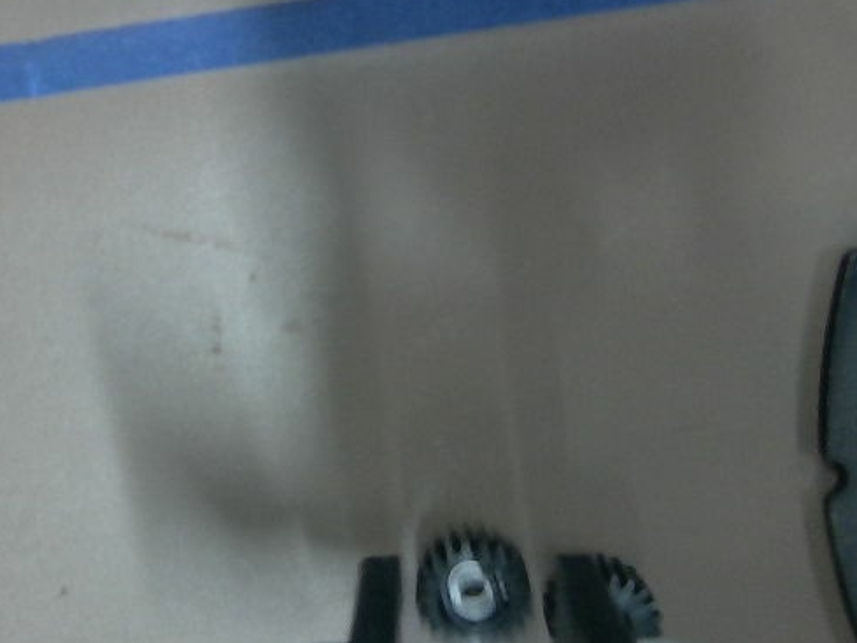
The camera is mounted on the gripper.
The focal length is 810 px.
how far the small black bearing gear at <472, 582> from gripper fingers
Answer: 0.2 inches
